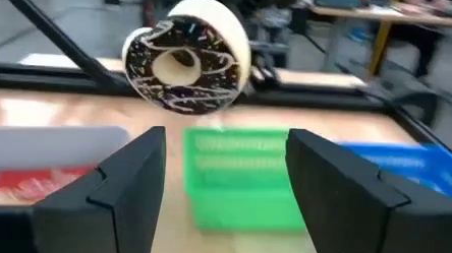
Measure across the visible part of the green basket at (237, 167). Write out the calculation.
Real span ≈ 11.6 cm
Opposite edges: (244, 129), (244, 229)
Apparent span = 229 − 129 = 100 px
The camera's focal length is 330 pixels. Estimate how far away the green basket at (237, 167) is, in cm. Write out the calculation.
Distance = focal length × real span ÷ apparent span = 330 × 11.6 ÷ 100 = 38.3 cm
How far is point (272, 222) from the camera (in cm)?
32.2
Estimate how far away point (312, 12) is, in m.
2.063
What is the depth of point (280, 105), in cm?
58.4
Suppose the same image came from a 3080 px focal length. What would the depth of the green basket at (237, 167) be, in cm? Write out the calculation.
Distance = focal length × real span ÷ apparent span = 3080 × 11.6 ÷ 100 = 357.3 cm
